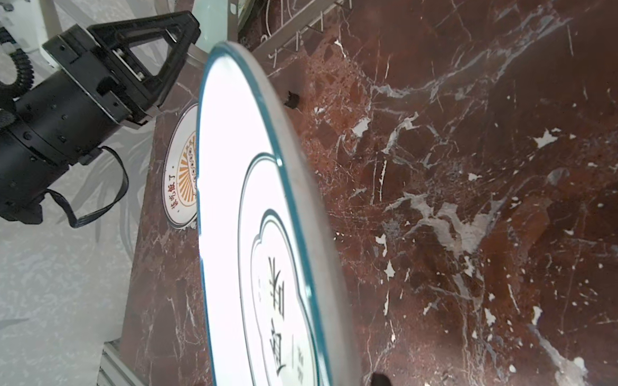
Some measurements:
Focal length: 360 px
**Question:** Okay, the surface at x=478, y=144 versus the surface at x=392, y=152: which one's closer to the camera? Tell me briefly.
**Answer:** The surface at x=478, y=144, it seems.

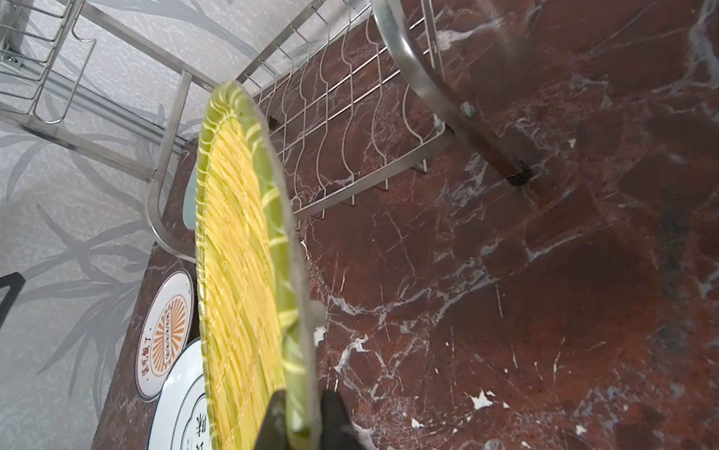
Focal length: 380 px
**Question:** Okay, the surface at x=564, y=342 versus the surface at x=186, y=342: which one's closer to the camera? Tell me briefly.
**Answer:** The surface at x=564, y=342, it seems.

